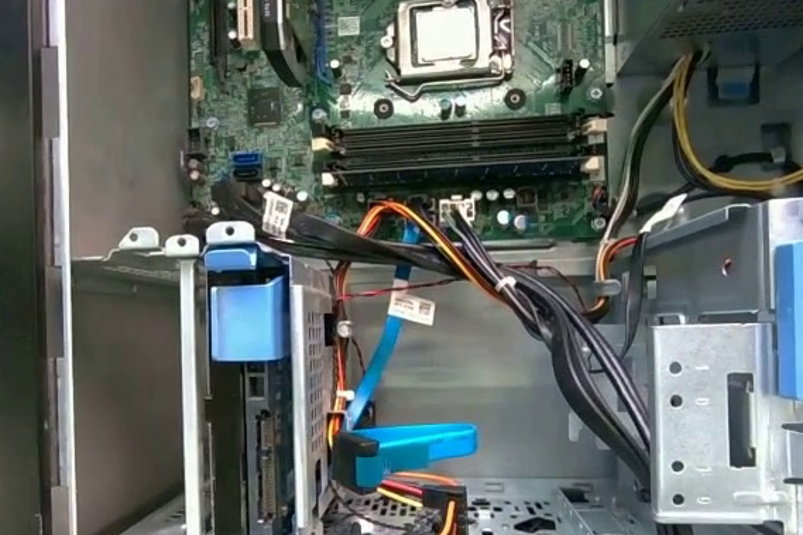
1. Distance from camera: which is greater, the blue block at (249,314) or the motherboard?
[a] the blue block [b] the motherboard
b
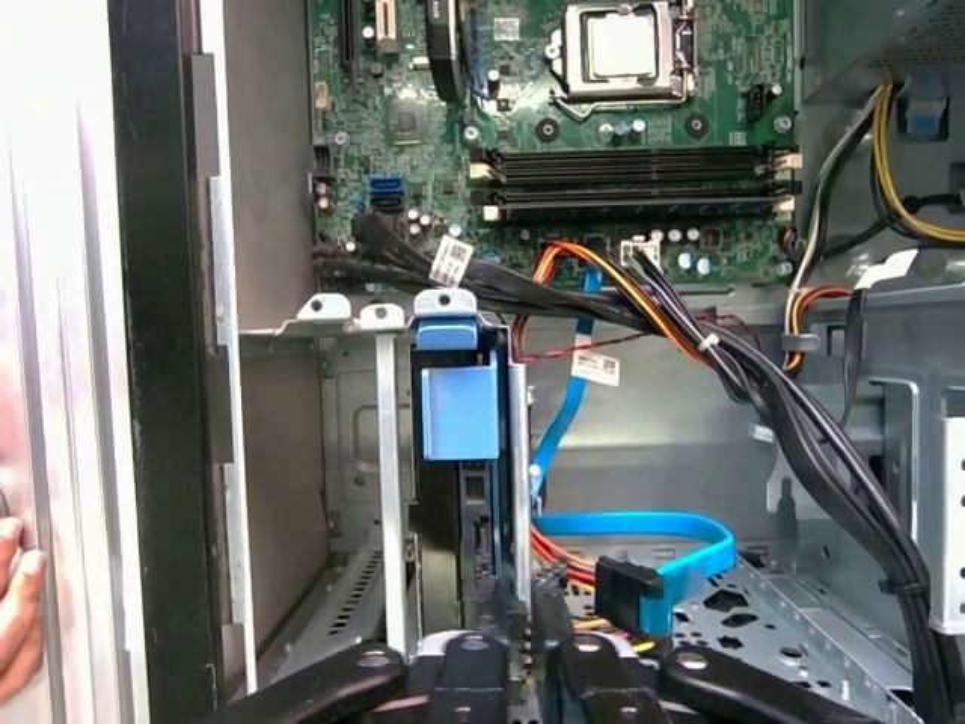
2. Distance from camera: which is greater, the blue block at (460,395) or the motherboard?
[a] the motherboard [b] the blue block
a
